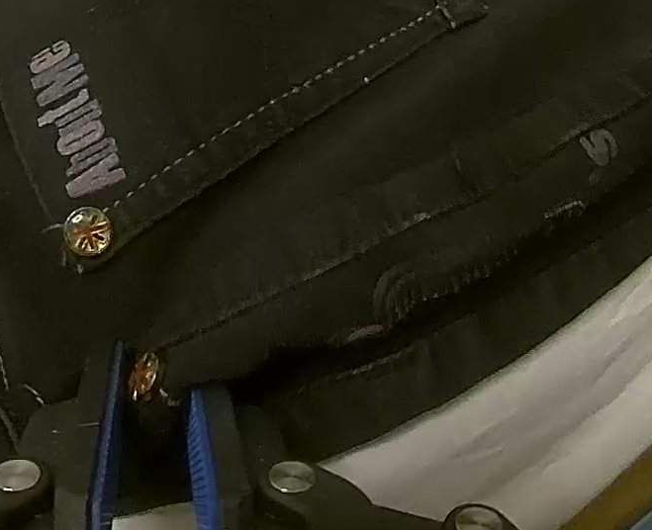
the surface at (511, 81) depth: 14.5cm
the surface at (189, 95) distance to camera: 14.8cm
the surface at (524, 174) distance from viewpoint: 13.6cm
